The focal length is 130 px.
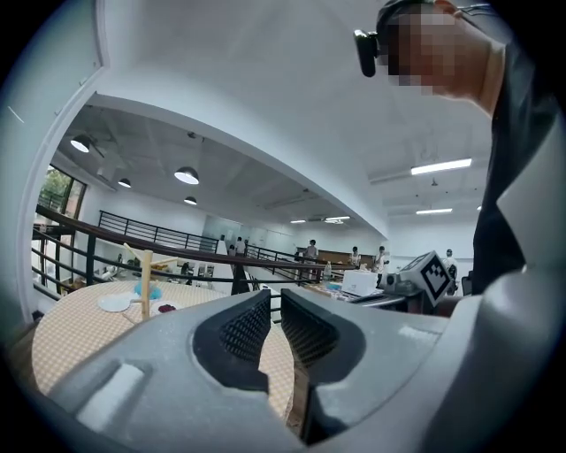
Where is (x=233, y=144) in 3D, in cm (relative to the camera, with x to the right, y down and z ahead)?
(-51.0, -88.2, 130.9)

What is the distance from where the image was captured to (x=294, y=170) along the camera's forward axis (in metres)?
1.663

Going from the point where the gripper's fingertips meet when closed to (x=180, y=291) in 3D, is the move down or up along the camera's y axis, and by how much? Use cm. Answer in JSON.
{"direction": "down", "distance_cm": 37.8}

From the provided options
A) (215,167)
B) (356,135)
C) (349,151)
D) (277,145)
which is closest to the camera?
(277,145)

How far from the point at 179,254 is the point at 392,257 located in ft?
21.954

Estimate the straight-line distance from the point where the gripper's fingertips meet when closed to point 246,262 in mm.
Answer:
1253

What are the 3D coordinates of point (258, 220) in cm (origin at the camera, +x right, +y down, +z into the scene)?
(-108.6, -18.8, 699.9)

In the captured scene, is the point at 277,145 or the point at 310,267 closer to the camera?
the point at 277,145

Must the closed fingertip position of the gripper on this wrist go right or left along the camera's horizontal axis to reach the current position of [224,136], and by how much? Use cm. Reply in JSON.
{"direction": "left", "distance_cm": 58.1}

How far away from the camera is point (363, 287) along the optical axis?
4.074ft

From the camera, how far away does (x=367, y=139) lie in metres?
2.306

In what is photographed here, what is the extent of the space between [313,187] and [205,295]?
192.3 centimetres

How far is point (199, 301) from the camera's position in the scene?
0.658m

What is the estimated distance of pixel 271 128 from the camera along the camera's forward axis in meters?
1.505

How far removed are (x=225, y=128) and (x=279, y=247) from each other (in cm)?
591.9

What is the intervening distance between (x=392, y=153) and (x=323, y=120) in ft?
6.087

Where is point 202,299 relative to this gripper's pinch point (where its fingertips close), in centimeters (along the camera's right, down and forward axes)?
(-47.8, 40.7, 57.7)

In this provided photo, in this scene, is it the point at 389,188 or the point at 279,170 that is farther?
the point at 389,188

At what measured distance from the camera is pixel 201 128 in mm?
1070

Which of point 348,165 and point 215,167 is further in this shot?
point 215,167

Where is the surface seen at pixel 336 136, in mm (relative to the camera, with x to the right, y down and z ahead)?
(1234, -1891, 2450)

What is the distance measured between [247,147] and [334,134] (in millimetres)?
2148

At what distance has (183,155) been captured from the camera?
3620 mm

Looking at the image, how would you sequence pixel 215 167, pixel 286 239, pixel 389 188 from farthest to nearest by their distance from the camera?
pixel 286 239
pixel 215 167
pixel 389 188

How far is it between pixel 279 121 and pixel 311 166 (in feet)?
2.617

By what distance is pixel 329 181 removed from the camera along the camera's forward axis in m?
2.134

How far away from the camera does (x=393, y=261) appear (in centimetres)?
445.7
